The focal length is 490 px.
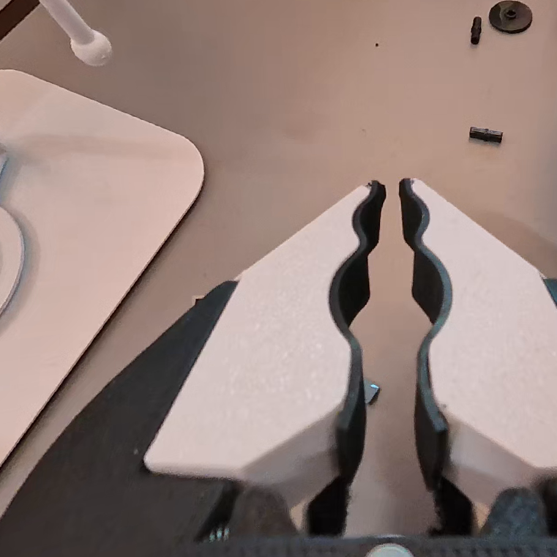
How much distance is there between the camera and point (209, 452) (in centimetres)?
7.1

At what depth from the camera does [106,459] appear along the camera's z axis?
0.073 meters

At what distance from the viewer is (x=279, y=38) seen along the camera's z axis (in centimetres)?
27.8

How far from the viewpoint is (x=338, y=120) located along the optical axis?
0.247 meters

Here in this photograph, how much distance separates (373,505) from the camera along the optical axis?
0.598 ft

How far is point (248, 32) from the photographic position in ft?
0.936

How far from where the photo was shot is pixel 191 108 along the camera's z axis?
27.5 centimetres

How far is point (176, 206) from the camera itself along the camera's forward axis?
24.9cm

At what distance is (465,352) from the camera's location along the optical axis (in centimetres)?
7.6
